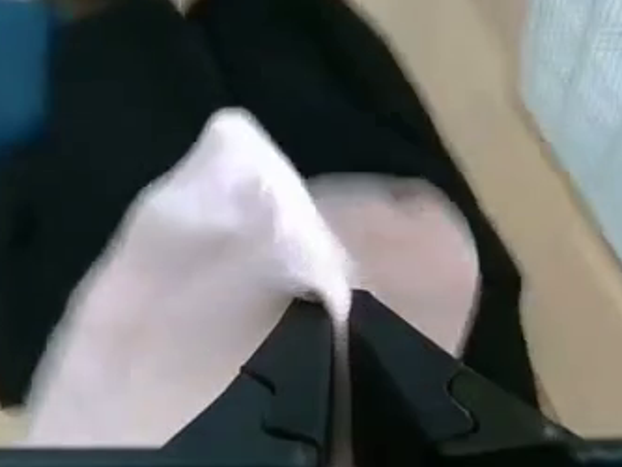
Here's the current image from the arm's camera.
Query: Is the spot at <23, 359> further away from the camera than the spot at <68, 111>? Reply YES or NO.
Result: NO
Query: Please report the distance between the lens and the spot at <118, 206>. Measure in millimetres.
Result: 276 millimetres
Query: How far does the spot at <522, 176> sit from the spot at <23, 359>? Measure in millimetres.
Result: 241 millimetres
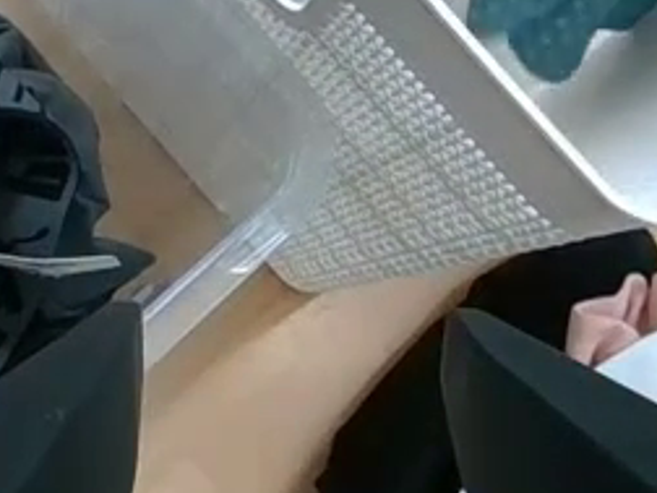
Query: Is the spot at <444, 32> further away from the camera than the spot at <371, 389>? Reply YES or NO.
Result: NO
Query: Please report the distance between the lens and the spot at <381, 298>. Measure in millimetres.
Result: 428 millimetres
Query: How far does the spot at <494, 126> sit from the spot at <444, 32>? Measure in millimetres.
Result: 28 millimetres
